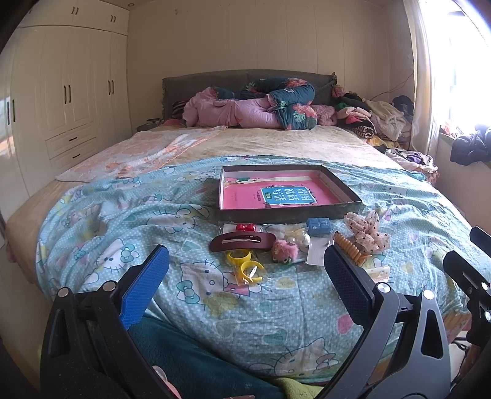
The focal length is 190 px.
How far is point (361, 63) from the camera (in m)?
1.74
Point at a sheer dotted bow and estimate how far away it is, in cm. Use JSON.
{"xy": [366, 234], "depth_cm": 27.4}
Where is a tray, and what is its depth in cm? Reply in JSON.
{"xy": [288, 211], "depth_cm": 33.8}
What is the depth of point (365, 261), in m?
0.26
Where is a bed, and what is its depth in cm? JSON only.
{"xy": [183, 233], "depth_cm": 31.7}
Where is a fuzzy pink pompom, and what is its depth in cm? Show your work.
Pixel: (283, 249)
Opposite edges: (281, 262), (288, 242)
Span in the image = √((288 − 281)² + (262 − 242)²) = 21 px
Real span ≈ 3.1 cm
Distance = focal length × real span ÷ span in the image = 190 × 3.1 ÷ 21 = 28.0 cm
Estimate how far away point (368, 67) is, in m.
1.74
